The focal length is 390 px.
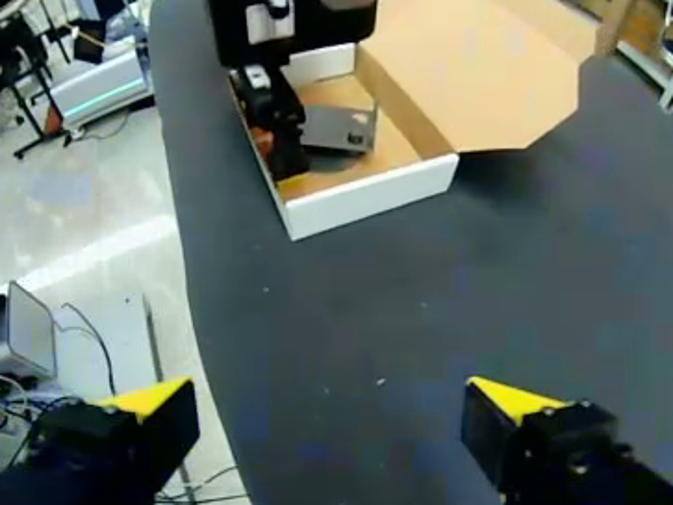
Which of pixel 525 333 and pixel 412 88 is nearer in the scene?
pixel 525 333

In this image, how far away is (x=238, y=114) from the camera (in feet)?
1.252

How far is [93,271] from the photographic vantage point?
1132mm

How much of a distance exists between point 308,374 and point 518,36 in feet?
1.081

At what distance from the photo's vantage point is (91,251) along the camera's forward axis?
117.6 centimetres

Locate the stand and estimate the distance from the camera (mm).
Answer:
(336, 127), 332 mm

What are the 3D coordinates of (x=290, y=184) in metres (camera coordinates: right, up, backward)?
(-0.039, 0.057, -0.322)

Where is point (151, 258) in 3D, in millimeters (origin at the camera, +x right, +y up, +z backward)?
(-601, -26, -1162)

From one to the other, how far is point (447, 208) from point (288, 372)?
18.2 centimetres

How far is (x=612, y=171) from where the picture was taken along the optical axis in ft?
1.127

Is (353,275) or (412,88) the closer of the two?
(353,275)

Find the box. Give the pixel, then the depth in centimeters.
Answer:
(373, 195), 29.1 centimeters

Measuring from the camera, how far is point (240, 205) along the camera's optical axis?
317mm

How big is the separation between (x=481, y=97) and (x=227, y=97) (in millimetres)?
273

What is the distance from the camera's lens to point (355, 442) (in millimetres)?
220

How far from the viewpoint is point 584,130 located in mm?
378

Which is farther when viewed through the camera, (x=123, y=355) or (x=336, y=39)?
(x=123, y=355)

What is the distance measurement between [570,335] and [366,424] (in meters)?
0.166

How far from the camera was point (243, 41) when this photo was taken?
7.89 inches
